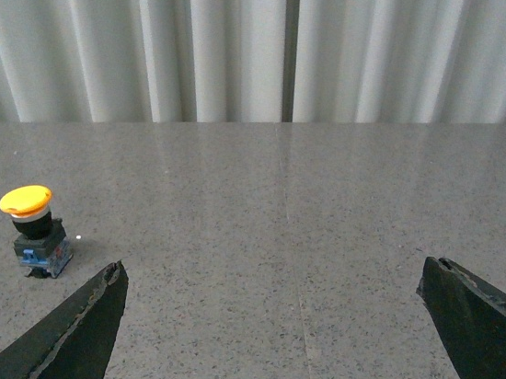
### Is the yellow cap to the gripper's left or to its right?
Left.

